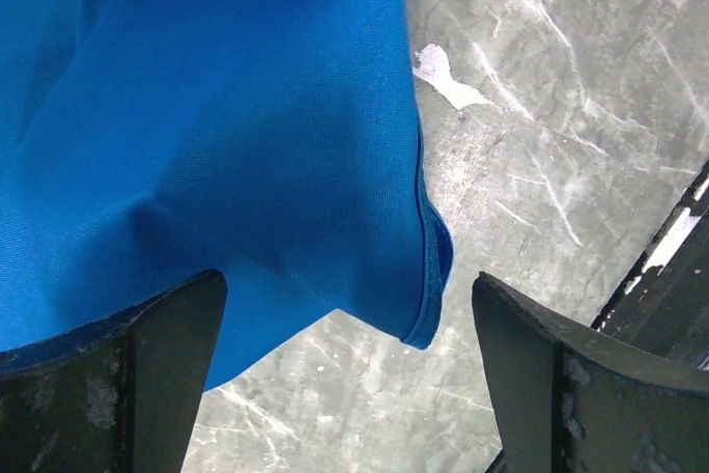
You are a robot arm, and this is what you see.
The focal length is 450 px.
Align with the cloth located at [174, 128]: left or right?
left
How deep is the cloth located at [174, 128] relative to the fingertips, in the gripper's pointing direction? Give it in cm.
3.9 cm
